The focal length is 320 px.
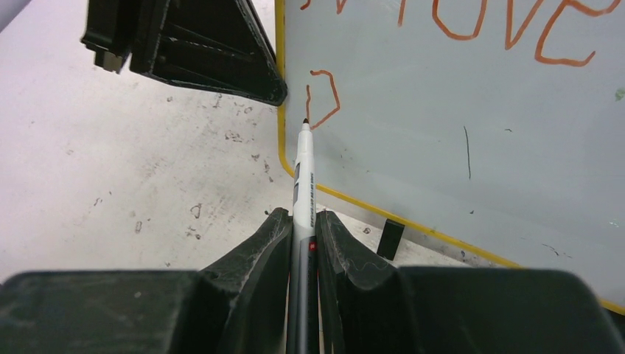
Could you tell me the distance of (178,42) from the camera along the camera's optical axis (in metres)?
0.159

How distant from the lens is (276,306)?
0.247 feet

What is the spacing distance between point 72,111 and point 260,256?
0.412 m

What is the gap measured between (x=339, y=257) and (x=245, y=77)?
134mm

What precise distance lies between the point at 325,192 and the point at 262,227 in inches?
5.65

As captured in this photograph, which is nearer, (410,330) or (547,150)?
(410,330)

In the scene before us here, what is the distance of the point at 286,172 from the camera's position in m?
0.289

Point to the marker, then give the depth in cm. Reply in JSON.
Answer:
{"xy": [303, 184], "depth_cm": 14.4}

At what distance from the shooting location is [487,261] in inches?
8.93

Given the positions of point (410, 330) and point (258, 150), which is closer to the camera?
point (410, 330)

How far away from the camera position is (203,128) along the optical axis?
0.329 metres

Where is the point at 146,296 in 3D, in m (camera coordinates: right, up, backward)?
(-0.016, -0.012, -0.031)

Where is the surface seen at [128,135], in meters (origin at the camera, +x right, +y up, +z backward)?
(-0.198, 0.045, -0.347)

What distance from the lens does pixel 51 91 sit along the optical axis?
1.326ft

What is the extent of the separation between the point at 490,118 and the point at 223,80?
0.142m

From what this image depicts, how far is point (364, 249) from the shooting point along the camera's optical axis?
0.093 m

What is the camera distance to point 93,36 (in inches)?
5.21

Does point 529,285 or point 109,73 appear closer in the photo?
point 529,285
